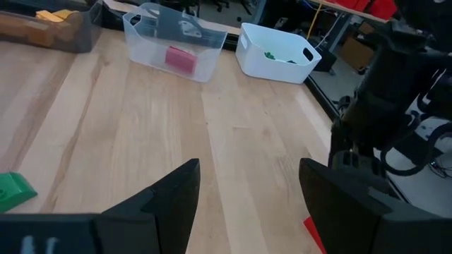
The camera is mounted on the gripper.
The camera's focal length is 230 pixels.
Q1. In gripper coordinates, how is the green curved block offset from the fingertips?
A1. 8.1 inches left, 2.9 inches down, 3.2 inches forward.

